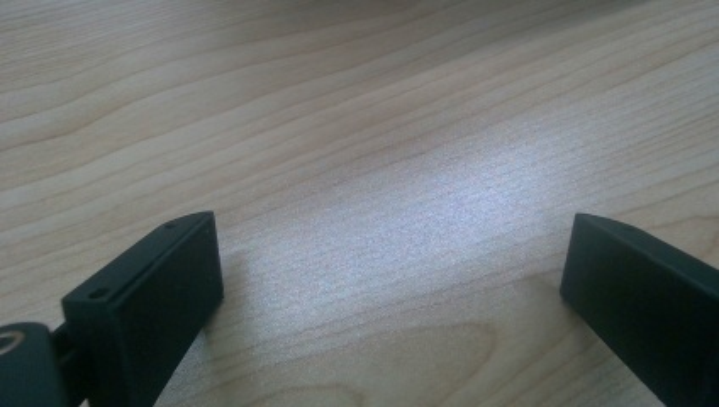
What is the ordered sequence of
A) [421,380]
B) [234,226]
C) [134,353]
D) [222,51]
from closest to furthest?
[134,353]
[421,380]
[234,226]
[222,51]

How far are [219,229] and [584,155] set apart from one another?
148 mm

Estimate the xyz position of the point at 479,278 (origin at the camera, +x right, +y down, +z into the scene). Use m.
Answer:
(0.042, 0.026, 0.127)

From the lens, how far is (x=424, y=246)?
0.13 meters

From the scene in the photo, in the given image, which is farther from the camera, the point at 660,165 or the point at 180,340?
the point at 660,165

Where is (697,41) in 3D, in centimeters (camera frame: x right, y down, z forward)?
(17.1, -8.2, 18.5)

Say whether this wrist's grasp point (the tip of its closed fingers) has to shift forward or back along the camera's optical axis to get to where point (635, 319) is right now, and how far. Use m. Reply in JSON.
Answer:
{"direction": "back", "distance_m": 0.037}

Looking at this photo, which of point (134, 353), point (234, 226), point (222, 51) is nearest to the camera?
point (134, 353)

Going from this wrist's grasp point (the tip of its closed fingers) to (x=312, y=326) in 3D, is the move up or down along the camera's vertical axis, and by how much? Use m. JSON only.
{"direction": "down", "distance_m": 0.032}

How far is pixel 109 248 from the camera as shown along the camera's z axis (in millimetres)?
131

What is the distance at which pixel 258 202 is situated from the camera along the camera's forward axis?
0.14 m

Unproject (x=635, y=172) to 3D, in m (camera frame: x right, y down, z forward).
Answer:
(0.112, -0.013, 0.148)

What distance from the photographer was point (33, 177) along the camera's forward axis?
146mm

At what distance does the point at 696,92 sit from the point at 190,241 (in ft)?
0.72

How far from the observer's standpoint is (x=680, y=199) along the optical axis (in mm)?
143

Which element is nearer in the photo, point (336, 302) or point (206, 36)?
point (336, 302)

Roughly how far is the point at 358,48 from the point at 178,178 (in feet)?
0.34

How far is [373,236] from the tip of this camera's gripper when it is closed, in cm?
2.2

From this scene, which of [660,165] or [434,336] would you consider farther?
[660,165]

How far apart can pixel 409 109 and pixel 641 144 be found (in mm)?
99

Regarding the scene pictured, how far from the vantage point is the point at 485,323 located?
12.1 cm

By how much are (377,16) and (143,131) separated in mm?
127

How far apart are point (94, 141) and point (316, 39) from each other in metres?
0.11

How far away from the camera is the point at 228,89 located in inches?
6.58

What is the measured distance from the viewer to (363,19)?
19.0cm

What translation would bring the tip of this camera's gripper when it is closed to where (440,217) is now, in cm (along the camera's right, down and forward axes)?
(2.1, -0.2, 2.4)

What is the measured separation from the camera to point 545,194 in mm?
143
